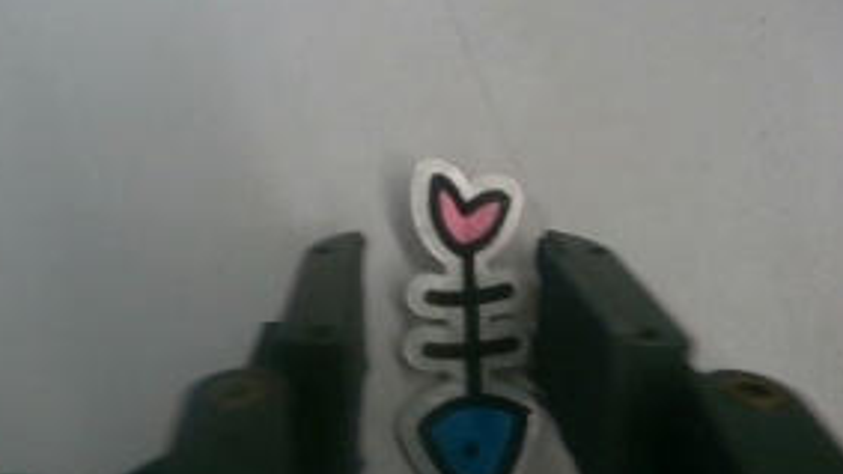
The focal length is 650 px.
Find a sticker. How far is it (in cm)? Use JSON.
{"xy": [463, 424], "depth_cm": 10.4}
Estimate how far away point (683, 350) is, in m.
0.067
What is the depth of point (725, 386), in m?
0.066
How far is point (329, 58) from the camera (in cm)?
12.1
